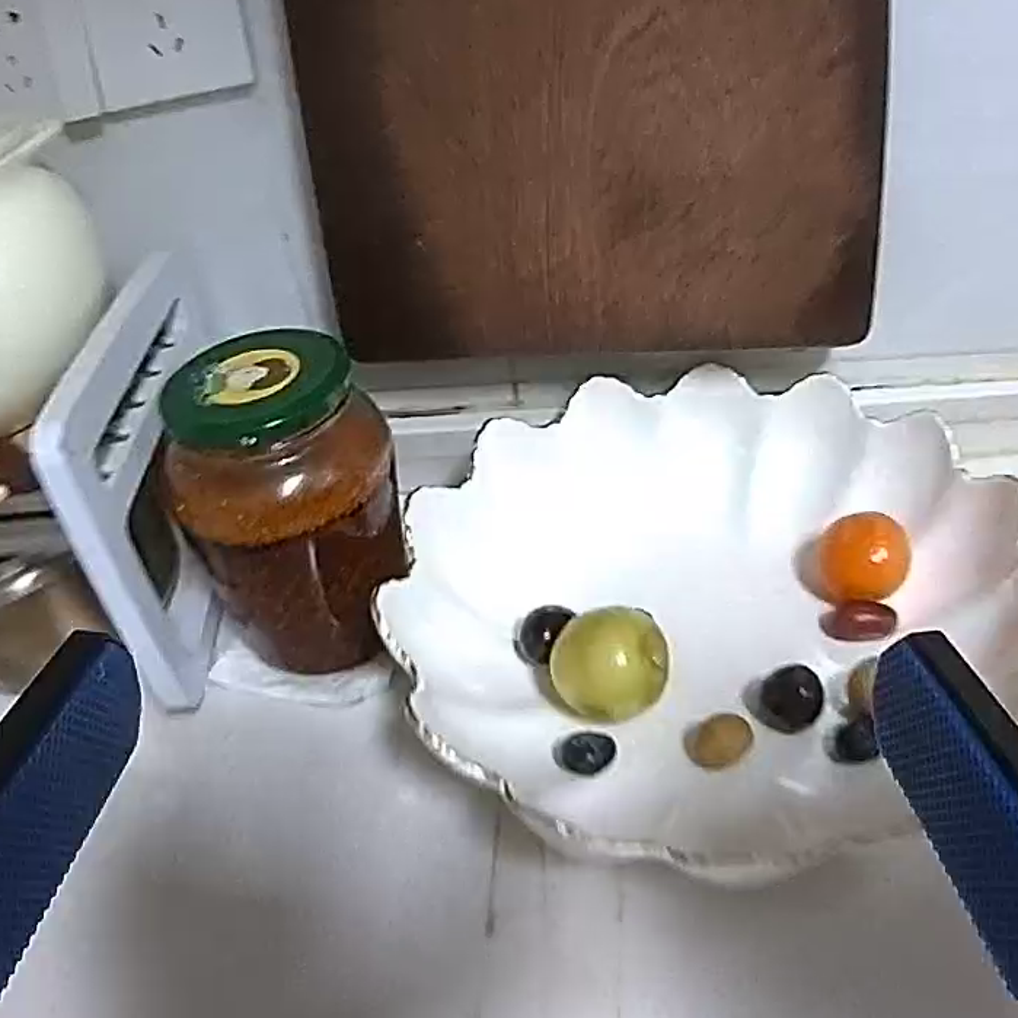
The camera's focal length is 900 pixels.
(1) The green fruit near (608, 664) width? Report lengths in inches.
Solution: Roughly 1.9 in.
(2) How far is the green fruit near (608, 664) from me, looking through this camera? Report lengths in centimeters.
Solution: 33.6 cm.
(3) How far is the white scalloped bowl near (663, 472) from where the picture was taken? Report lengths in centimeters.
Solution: It's roughly 46.1 cm from the lens.
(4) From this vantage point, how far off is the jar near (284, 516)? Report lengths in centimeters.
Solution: I'd say 34.5 cm.
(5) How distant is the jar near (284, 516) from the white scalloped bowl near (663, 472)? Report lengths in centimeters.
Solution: ~20.5 cm
